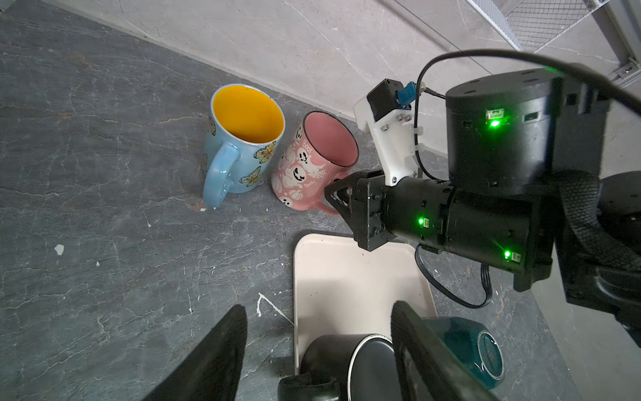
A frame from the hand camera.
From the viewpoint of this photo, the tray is 35.3 cm away.
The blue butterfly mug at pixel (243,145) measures 8.1 cm across.
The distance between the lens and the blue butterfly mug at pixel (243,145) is 24.0 cm.
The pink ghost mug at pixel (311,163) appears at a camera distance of 27.3 cm.
